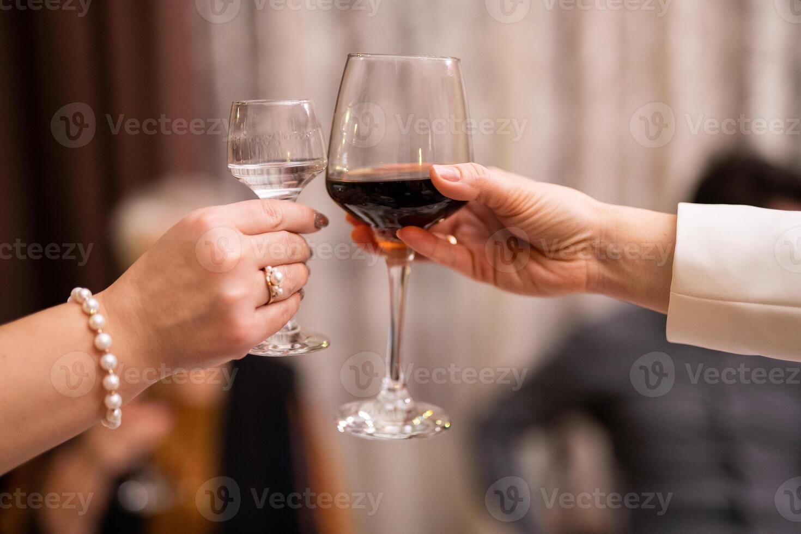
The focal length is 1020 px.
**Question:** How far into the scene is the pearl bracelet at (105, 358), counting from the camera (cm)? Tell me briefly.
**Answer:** I'd estimate 52.8 cm.

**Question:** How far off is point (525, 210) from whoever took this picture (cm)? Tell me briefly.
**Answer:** Its depth is about 63.8 cm.

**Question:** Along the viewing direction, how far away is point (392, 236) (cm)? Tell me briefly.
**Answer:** Roughly 61.3 cm.

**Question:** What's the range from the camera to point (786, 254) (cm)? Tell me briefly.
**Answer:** About 60.6 cm.

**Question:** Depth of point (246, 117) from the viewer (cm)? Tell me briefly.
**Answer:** About 55.2 cm.

